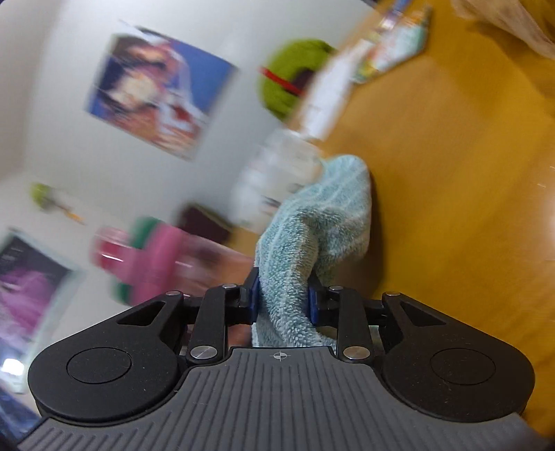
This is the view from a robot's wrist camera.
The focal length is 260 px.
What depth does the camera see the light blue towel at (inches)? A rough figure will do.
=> 5 inches
